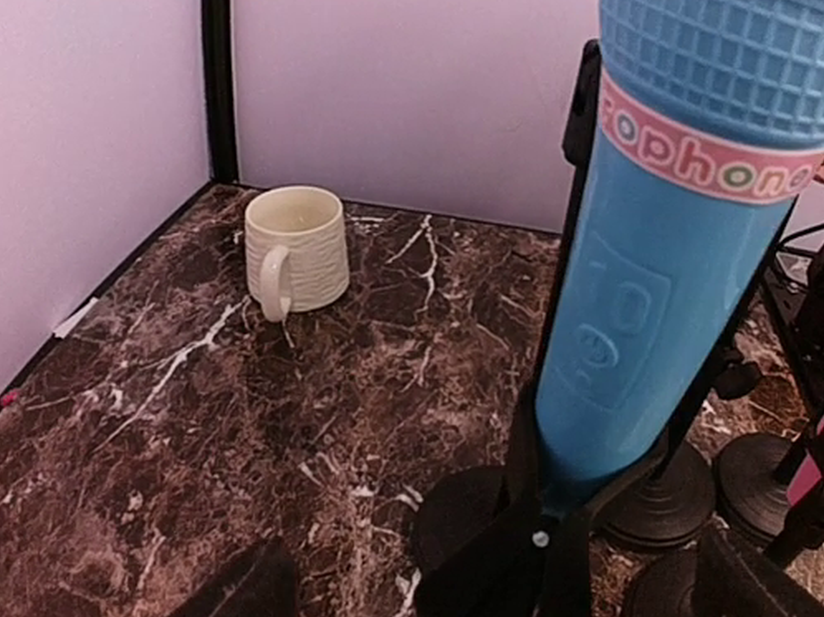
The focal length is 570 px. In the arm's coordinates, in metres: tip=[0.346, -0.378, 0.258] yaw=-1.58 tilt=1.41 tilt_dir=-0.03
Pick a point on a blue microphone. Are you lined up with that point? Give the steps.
Blue microphone: pixel (695, 184)
Going straight down, the gripper lands: below the picture
Offset right in the picture: about 0.024 m
Offset up in the picture: about 0.026 m
Picture right, in the arm's axes = (cos(yaw), sin(yaw)) = (cos(-1.58), sin(-1.58)) = (-0.009, -1.000)
Picture up, in the arm's axes = (-sin(yaw), cos(yaw)) = (1.000, -0.009)
Move = offset right * picture right + offset up * picture up = 0.024 * (-0.009, -1.000) + 0.026 * (1.000, -0.009) = (0.026, -0.024) m
Goal = tip + move = (0.346, -0.378) + (0.026, -0.024) = (0.372, -0.402) m
Length of the move = sqrt(0.026^2 + (-0.024)^2) = 0.035 m
Lined up (within 0.02 m)? 0.035 >= 0.02, so no
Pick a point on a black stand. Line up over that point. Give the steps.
Black stand: pixel (538, 564)
Going straight down, the gripper lands: below the picture
Offset right in the picture: about 0.014 m
Offset up in the picture: about 0.014 m
Picture right, in the arm's axes = (cos(yaw), sin(yaw)) = (cos(-1.58), sin(-1.58)) = (-0.009, -1.000)
Picture up, in the arm's axes = (-sin(yaw), cos(yaw)) = (1.000, -0.009)
Move = offset right * picture right + offset up * picture up = 0.014 * (-0.009, -1.000) + 0.014 * (1.000, -0.009) = (0.014, -0.014) m
Goal = tip + move = (0.346, -0.378) + (0.014, -0.014) = (0.360, -0.392) m
Length of the move = sqrt(0.014^2 + (-0.014)^2) = 0.01980 m
Lined up before moving (within 0.02 m)? 0.01980 < 0.02, so yes
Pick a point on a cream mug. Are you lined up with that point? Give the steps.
Cream mug: pixel (295, 250)
Going straight down, the gripper lands: below the picture
Offset right in the picture: about -0.147 m
Offset up in the picture: about 0.355 m
Picture right, in the arm's axes = (cos(yaw), sin(yaw)) = (cos(-1.58), sin(-1.58)) = (-0.009, -1.000)
Picture up, in the arm's axes = (-sin(yaw), cos(yaw)) = (1.000, -0.009)
Move = offset right * picture right + offset up * picture up = -0.147 * (-0.009, -1.000) + 0.355 * (1.000, -0.009) = (0.356, 0.144) m
Goal = tip + move = (0.346, -0.378) + (0.356, 0.144) = (0.702, -0.234) m
Length of the move = sqrt(0.356^2 + 0.144^2) = 0.384 m
Lined up (within 0.02 m)? 0.384 >= 0.02, so no
